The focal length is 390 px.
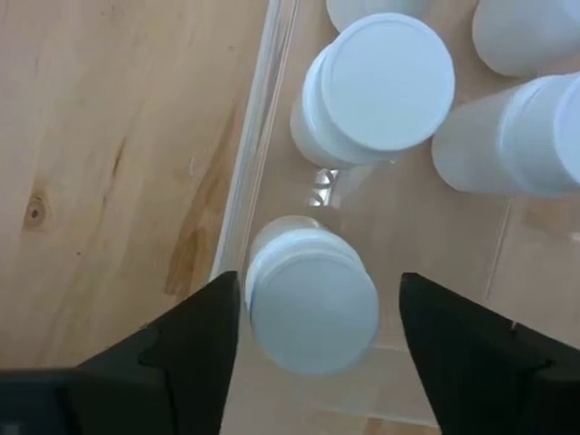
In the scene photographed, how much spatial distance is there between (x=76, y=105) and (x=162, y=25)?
5.0 cm

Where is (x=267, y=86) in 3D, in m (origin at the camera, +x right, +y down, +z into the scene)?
(-0.010, -0.058, 0.174)

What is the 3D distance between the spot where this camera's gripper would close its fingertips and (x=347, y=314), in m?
0.010

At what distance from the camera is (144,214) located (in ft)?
0.570

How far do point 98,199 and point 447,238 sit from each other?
0.533 ft

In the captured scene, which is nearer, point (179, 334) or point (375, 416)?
point (179, 334)

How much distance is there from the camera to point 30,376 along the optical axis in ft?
0.113

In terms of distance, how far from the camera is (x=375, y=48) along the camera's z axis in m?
0.102

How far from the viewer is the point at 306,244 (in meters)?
0.108

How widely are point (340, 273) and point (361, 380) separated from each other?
11.0cm

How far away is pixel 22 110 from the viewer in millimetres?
165

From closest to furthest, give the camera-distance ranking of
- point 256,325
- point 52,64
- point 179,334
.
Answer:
point 179,334 → point 256,325 → point 52,64

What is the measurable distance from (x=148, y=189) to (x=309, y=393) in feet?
0.403

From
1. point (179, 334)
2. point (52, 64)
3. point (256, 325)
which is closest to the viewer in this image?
point (179, 334)

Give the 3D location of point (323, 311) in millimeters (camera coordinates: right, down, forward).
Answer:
(9, 25, 104)

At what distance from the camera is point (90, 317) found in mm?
175

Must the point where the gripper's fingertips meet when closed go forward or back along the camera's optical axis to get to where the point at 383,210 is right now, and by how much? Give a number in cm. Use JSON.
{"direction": "forward", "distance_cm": 7.5}

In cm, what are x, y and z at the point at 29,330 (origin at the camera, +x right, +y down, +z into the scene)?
(-11.7, 5.1, 17.3)

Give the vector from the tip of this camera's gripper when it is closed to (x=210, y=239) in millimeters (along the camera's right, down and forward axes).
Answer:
(-45, -10, 68)

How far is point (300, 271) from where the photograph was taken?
103mm

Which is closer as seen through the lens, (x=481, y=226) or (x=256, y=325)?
(x=256, y=325)

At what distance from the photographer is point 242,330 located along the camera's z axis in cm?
18.2

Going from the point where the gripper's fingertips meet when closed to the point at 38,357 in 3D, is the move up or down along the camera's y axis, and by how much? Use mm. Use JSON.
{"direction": "down", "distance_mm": 43}

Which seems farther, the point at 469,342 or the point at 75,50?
the point at 75,50

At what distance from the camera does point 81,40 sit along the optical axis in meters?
0.165

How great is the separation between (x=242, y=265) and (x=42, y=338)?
0.315ft
